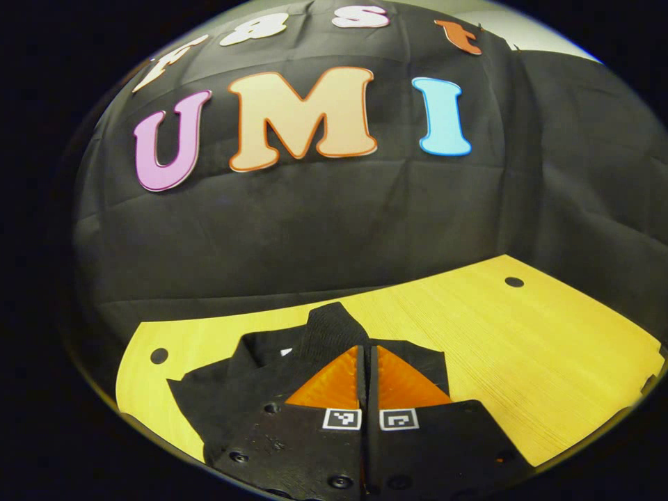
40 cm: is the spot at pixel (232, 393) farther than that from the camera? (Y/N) N
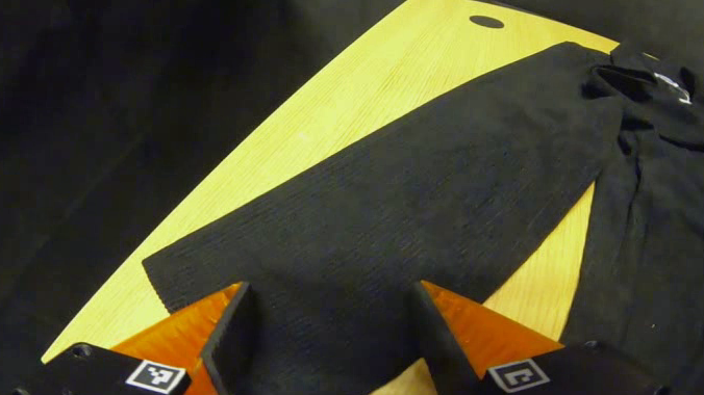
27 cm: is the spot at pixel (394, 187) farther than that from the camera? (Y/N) N
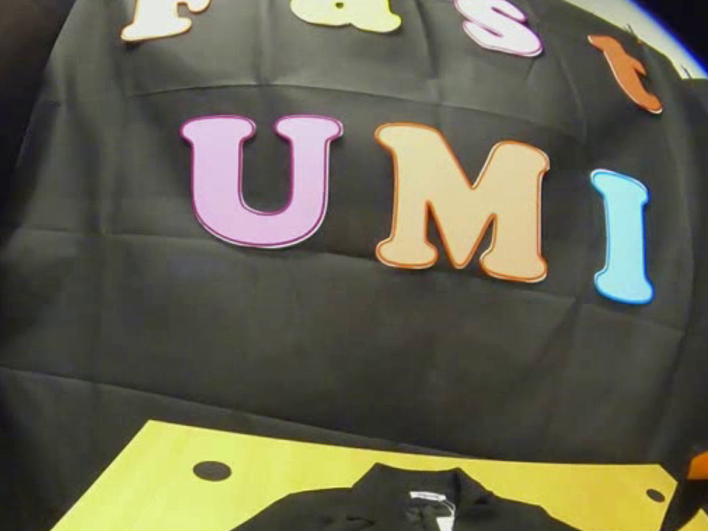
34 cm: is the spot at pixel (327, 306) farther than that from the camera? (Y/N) Y
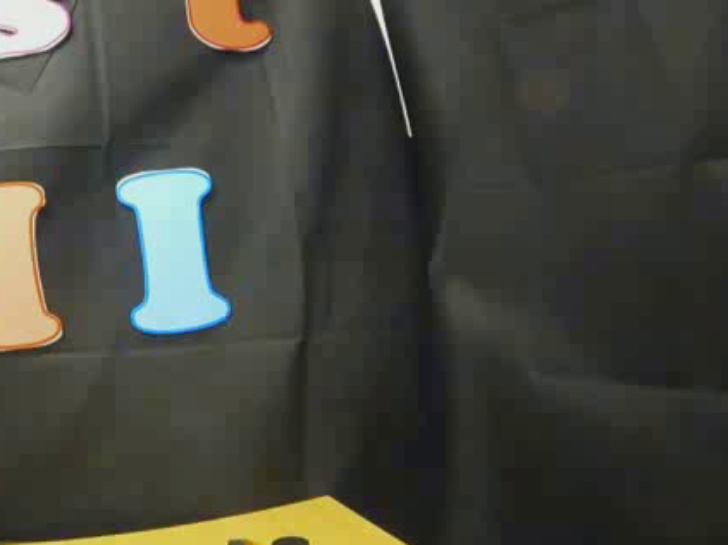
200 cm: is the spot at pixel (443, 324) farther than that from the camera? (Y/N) N
